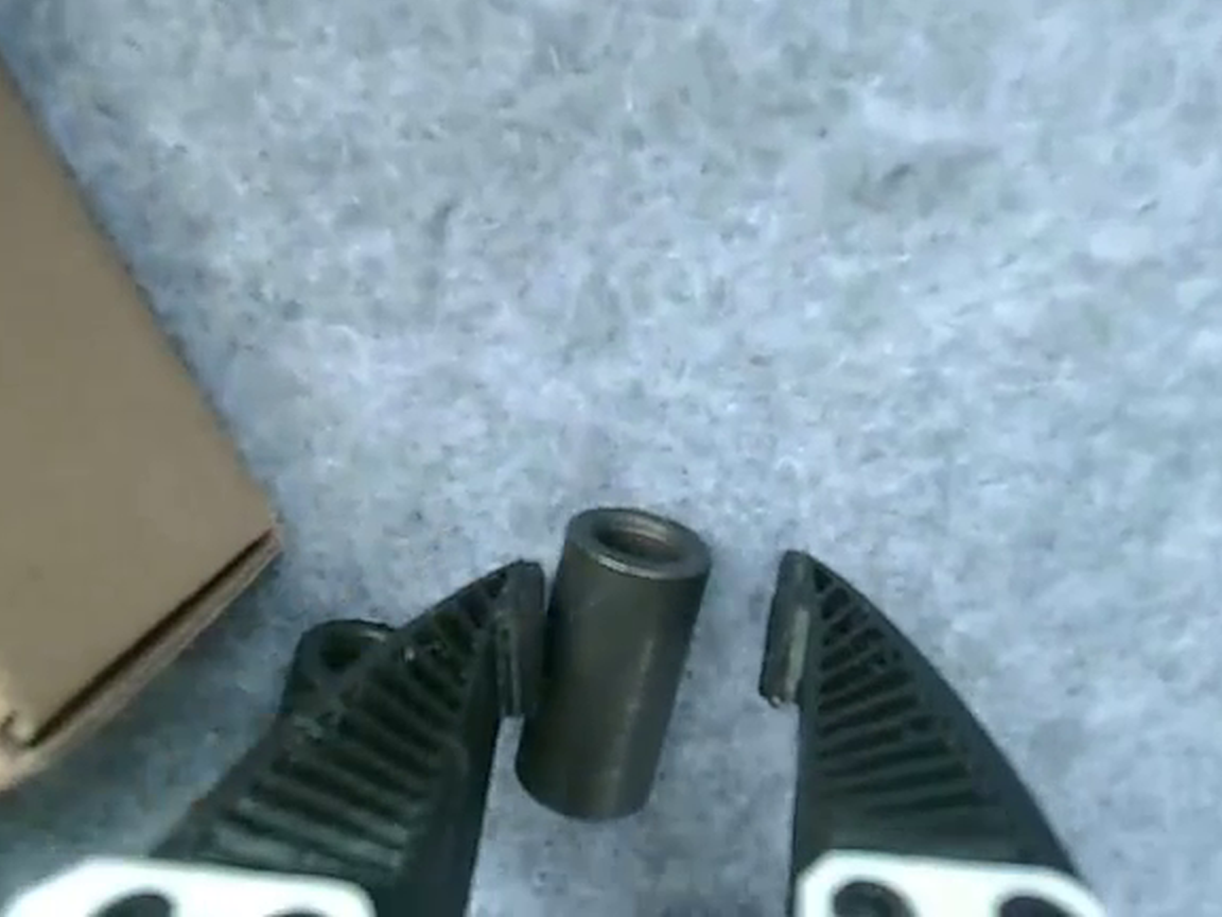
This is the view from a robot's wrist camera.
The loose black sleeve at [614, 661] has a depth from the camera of 0.11 m.
